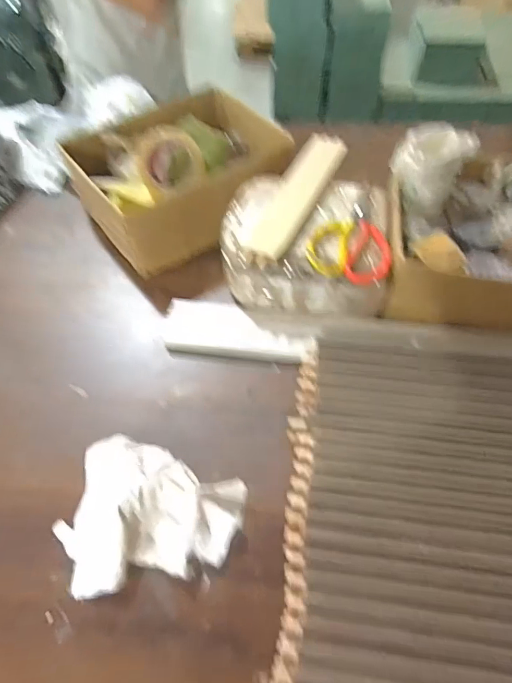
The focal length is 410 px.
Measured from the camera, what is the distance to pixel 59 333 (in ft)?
2.032

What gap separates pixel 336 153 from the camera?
64.7cm

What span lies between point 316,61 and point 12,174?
0.780 meters

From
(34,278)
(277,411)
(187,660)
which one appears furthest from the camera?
(34,278)

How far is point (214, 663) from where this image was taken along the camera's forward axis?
1.318 ft

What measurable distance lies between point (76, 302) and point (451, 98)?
129.4 cm

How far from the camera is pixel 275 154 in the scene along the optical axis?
0.672 metres

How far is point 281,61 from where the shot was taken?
3.520ft

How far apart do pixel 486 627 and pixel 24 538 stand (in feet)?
1.608

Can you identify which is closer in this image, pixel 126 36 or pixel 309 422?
pixel 309 422

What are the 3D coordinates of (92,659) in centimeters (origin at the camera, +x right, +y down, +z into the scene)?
(-15.9, 31.0, 40.3)

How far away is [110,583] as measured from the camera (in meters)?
0.426

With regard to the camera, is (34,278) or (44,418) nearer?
(44,418)

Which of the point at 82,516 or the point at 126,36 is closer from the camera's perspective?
the point at 82,516

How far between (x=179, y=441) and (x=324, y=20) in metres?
1.028

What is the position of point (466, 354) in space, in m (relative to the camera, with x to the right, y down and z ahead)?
(0.274, 0.017, 0.536)

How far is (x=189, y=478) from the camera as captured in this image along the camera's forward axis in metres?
0.458

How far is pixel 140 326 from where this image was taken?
0.620 metres

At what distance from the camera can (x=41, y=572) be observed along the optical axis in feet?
1.501

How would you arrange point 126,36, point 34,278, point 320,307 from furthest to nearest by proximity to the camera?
point 126,36, point 34,278, point 320,307

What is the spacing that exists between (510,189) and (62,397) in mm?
708

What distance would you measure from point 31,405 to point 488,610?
1.869 feet

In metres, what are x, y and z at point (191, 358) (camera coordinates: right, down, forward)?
(-0.091, 0.025, 0.583)
